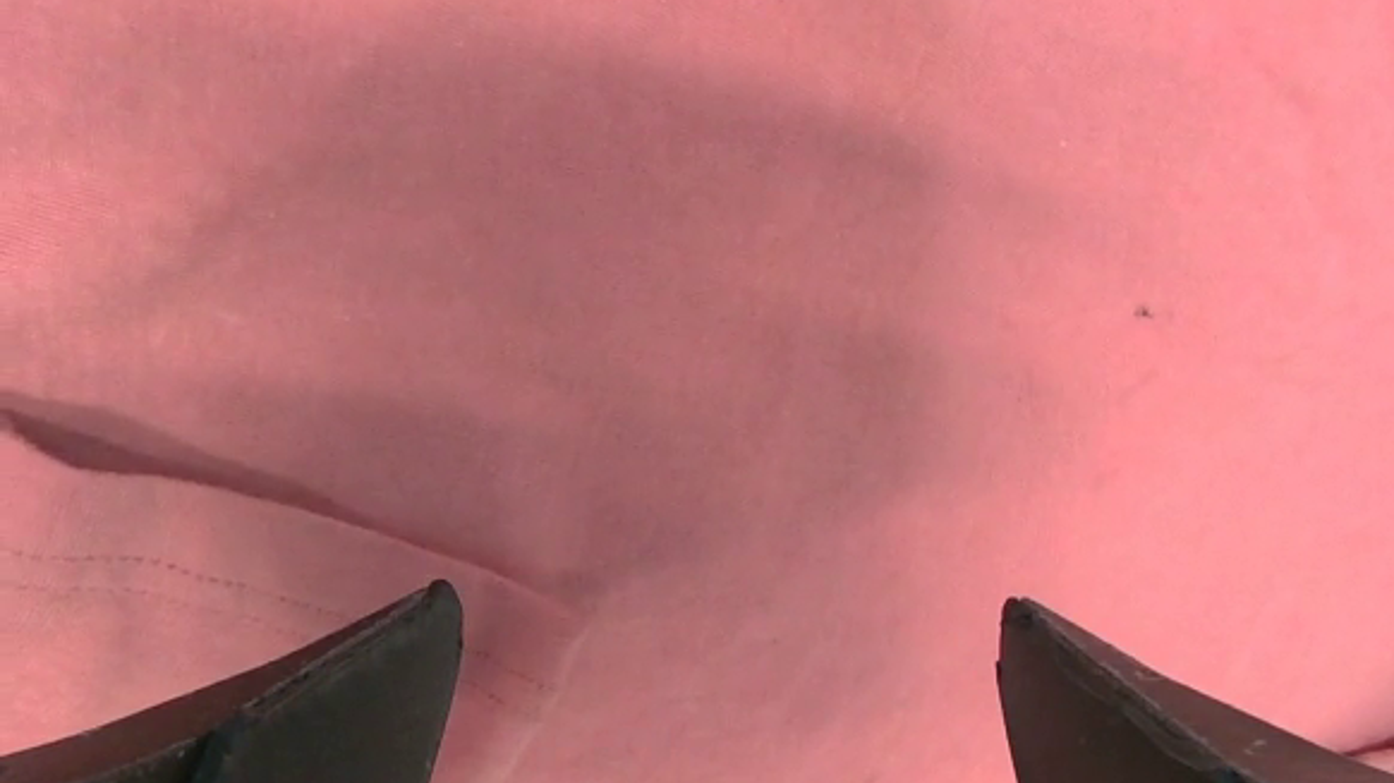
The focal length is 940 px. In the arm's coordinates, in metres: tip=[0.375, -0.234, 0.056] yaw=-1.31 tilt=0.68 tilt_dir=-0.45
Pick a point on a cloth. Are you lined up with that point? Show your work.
Cloth: at (753, 300)
Spot straight below the gripper: (634, 523)
Gap right in the picture: about 0.024 m
Gap up in the picture: about 0.041 m
Picture right, in the arm's axes = (cos(yaw), sin(yaw)) = (cos(-1.31), sin(-1.31)) = (0.258, -0.966)
Picture up, in the arm's axes = (-sin(yaw), cos(yaw)) = (0.966, 0.258)
Move = gap right * picture right + gap up * picture up = 0.024 * (0.258, -0.966) + 0.041 * (0.966, 0.258) = (0.046, -0.013) m
New position = tip + move = (0.375, -0.234) + (0.046, -0.013) = (0.421, -0.247) m
Distance to move = sqrt(0.046^2 + (-0.013)^2) = 0.048 m
Lined up (within 0.02 m)? 0.048 >= 0.02, so no
